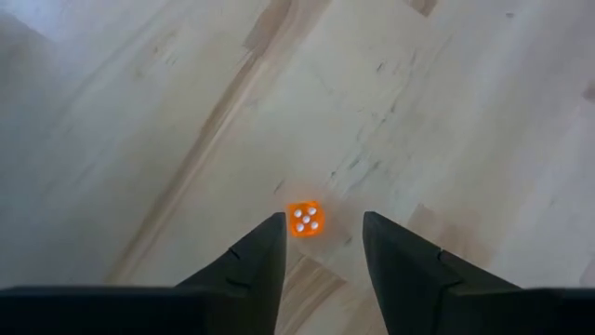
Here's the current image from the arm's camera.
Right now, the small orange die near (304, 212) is 19 mm from the gripper tips.
